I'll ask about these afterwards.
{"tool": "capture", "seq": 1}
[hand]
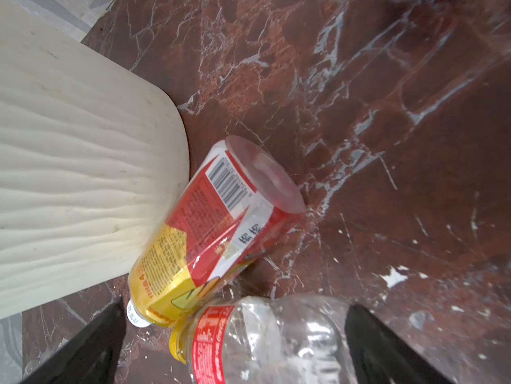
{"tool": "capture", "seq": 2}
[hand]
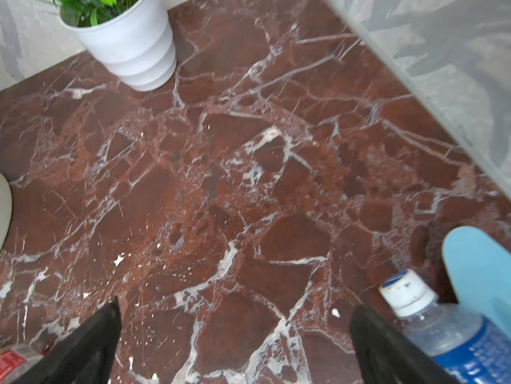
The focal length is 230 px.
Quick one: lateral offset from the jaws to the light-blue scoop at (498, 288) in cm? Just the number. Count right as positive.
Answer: +22.6
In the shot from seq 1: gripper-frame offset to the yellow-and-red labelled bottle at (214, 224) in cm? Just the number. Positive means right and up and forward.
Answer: [-0.9, +0.5, +5.1]
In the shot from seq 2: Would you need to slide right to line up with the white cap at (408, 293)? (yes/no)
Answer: yes
